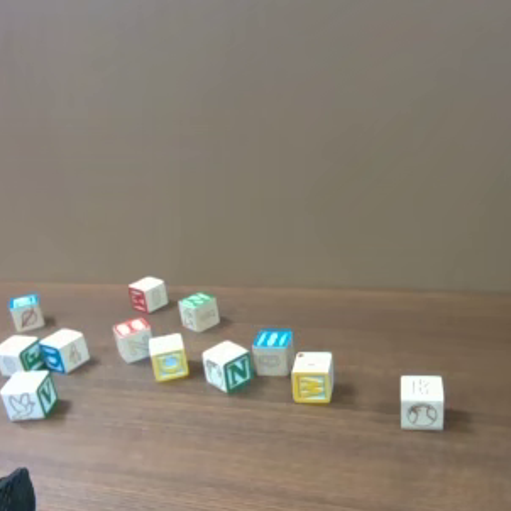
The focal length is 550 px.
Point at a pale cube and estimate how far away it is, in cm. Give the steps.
Position in the image: (423, 388)
Opposite edges: (423, 376), (423, 428)
Apparent size = 428 - 376 = 52 px
True size ~ 3.8 cm
Depth = focal length * true size / apparent size = 550 * 3.8 / 52 = 40.2 cm
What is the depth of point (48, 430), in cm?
44.0
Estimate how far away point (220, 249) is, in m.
0.675
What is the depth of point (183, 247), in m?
0.688
